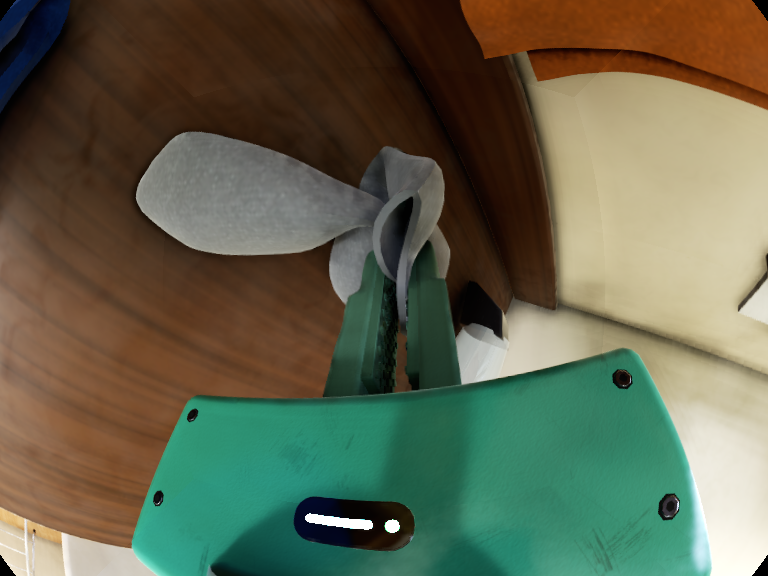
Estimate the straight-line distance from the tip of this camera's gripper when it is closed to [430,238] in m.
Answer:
0.02

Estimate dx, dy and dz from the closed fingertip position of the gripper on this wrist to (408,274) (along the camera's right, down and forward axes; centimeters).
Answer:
(-0.2, 1.7, -4.9)

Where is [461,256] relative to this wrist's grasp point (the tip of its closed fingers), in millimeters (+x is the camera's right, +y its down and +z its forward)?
(93, -20, 219)

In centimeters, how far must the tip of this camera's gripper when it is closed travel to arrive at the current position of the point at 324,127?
12.0

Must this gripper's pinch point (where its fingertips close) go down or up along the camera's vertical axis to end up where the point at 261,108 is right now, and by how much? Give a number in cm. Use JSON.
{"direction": "up", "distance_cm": 9.7}

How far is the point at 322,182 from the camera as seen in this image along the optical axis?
0.11m

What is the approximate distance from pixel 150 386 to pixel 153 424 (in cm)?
3.4

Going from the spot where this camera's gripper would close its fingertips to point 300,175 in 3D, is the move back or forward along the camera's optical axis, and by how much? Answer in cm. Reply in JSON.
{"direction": "back", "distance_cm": 4.0}

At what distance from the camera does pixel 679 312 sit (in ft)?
0.89

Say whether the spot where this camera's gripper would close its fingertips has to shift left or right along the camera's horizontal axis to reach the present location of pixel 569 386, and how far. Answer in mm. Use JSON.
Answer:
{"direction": "right", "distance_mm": 21}

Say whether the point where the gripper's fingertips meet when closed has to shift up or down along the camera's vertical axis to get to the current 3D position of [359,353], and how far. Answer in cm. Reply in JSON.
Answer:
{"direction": "down", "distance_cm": 3.9}

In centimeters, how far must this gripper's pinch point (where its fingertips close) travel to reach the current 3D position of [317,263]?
9.3

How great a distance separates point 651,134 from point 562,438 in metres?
0.29

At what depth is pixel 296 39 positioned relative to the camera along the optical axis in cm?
14.2

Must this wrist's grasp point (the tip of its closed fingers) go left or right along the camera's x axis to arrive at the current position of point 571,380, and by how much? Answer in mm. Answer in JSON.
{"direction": "right", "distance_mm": 22}

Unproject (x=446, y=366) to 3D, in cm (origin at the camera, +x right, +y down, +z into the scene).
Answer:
(1.5, 1.9, 6.5)

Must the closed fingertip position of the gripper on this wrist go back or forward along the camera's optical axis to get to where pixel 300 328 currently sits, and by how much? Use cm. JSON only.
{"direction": "forward", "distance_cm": 7.3}

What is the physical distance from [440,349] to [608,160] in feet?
0.94

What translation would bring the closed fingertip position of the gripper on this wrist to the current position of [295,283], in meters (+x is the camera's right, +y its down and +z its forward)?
(-0.077, 0.018, 0.060)

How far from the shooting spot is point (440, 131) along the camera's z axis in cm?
27.4
